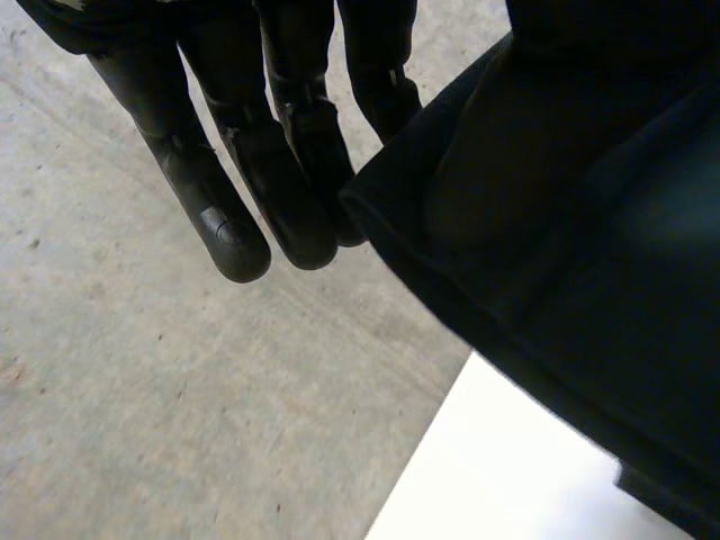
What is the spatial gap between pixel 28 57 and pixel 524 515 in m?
0.706

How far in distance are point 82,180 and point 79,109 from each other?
9.3 centimetres

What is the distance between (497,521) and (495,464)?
0.054m

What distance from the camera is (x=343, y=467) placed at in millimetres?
505

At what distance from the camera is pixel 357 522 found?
49.5 cm

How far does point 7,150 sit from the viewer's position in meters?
0.501

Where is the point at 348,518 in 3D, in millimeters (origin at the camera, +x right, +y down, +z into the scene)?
(-15, 275, 494)

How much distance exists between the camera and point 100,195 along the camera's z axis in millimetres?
513

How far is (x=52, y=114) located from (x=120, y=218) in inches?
6.09

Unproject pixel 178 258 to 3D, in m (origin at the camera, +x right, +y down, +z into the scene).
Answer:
(-0.214, -0.018, 0.517)

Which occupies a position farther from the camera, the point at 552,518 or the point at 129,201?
the point at 129,201

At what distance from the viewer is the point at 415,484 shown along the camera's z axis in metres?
0.467

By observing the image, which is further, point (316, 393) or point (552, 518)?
point (316, 393)

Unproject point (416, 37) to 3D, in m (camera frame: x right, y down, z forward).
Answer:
(0.085, -0.361, 0.671)

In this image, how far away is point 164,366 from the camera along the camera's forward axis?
48.7cm

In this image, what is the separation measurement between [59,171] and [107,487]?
1.166ft

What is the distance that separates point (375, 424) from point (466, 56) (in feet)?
1.844

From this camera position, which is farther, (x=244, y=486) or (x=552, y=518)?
(x=244, y=486)

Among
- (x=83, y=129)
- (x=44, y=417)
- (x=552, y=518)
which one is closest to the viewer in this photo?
(x=552, y=518)

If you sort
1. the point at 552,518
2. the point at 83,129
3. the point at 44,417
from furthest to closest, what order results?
1. the point at 83,129
2. the point at 44,417
3. the point at 552,518

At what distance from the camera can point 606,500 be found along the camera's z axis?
24.5cm

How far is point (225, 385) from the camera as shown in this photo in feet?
1.629

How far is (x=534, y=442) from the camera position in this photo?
33.3 centimetres
